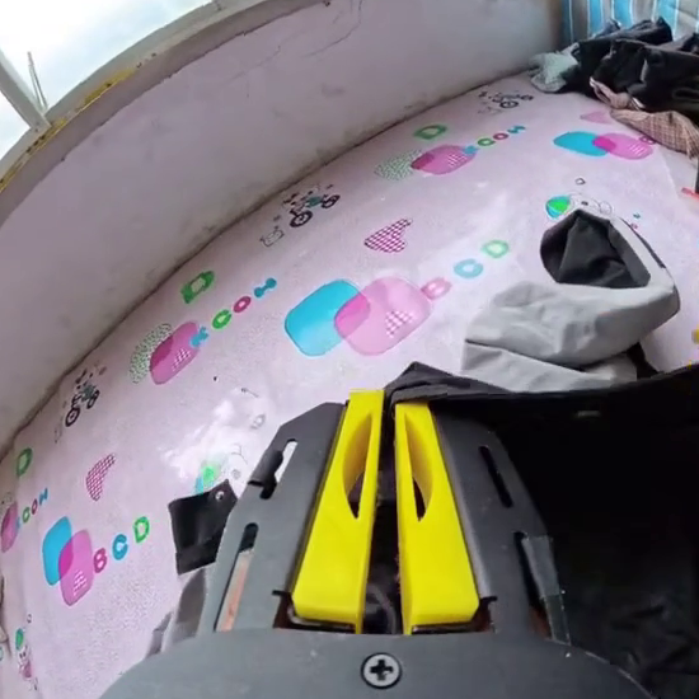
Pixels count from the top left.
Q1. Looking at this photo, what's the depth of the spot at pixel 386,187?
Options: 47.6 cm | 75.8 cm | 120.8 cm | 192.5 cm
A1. 75.8 cm

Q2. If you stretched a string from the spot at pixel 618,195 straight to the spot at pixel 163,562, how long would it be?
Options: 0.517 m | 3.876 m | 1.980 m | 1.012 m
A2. 1.012 m

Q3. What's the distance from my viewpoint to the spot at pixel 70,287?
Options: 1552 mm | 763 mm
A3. 763 mm

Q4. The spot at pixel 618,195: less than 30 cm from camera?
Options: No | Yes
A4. No

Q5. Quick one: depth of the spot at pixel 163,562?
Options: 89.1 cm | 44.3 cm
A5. 44.3 cm

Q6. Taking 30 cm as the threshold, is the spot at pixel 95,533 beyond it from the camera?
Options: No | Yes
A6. Yes

